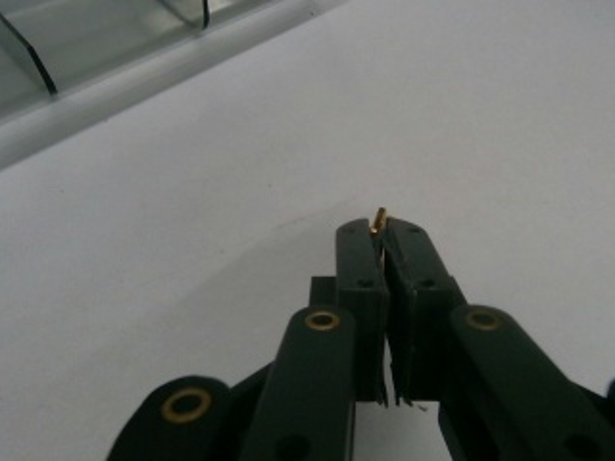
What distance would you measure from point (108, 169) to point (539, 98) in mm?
173

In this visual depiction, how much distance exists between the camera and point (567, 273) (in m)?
0.14

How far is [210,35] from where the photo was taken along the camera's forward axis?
0.17m

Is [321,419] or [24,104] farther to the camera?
[24,104]

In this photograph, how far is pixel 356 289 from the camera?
0.08 meters

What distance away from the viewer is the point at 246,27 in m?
0.18

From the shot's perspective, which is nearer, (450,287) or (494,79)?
(450,287)

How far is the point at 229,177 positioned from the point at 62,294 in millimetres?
59

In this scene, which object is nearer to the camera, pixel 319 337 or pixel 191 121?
pixel 319 337

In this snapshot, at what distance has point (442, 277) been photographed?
0.256 ft

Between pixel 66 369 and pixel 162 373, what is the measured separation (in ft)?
0.08

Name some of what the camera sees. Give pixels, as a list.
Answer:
- clear box [43, 58]
- tiny brass screw [381, 219]

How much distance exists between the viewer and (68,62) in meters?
0.15

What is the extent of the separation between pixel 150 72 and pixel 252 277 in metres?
0.09

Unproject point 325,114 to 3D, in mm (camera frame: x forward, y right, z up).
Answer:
(158, 7, 44)

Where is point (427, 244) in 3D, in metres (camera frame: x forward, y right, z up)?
(0.090, 0.026, -0.003)

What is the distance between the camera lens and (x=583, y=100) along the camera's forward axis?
178 millimetres

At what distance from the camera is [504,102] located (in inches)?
6.78
